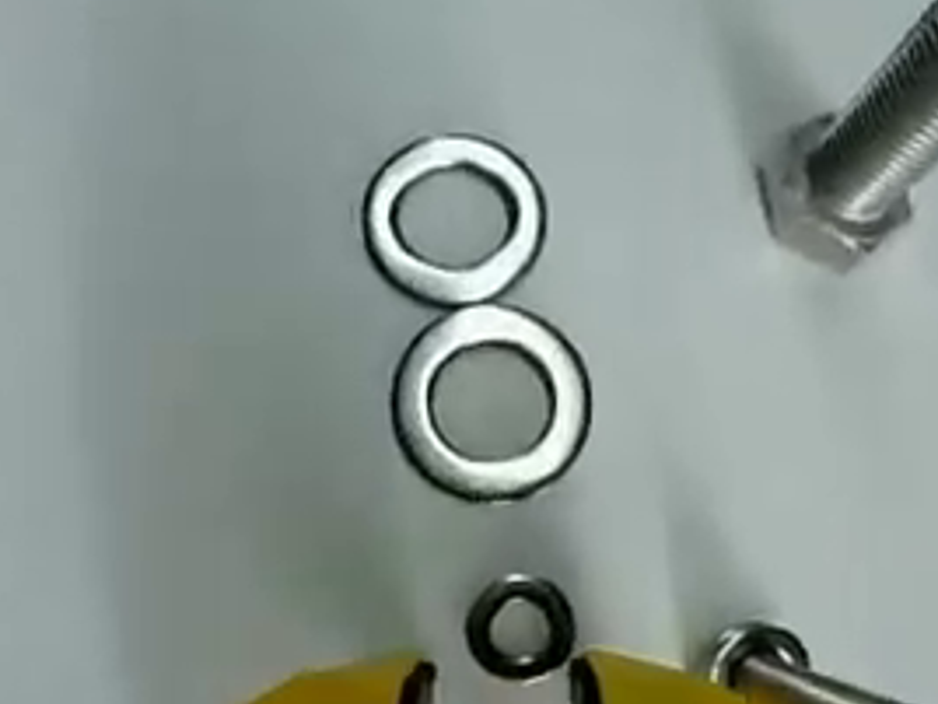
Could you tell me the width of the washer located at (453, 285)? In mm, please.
Something like 34 mm.
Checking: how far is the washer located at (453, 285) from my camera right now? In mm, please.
Estimated at 138 mm.
